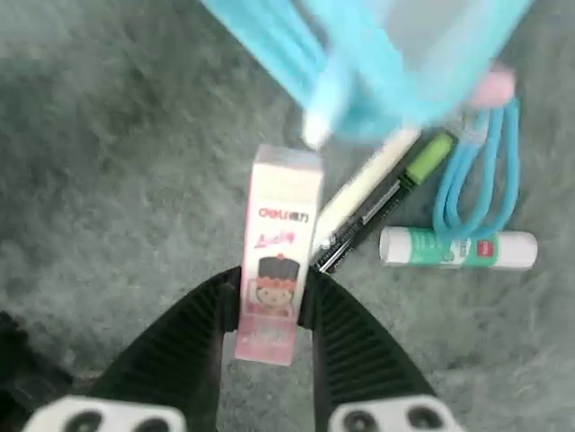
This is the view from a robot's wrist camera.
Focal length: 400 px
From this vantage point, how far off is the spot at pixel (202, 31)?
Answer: about 19 cm
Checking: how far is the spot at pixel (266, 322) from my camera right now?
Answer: about 13 cm
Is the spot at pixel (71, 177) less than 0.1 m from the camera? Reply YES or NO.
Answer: NO
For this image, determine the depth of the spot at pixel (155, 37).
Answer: about 19 cm
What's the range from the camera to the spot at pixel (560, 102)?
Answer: about 21 cm
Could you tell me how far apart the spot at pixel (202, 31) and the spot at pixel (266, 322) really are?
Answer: about 14 cm
